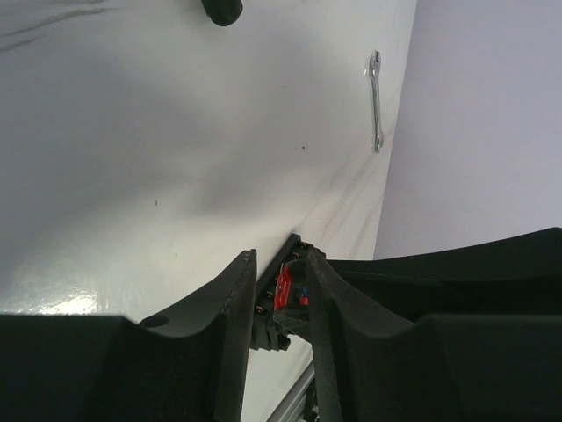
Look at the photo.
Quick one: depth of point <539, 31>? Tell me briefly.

Estimated at 56.7 cm.

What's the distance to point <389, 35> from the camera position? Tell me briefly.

Roughly 50.3 cm.

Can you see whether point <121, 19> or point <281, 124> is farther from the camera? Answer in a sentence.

Point <281, 124> is further away.

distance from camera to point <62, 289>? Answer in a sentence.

I'd estimate 13.0 cm.

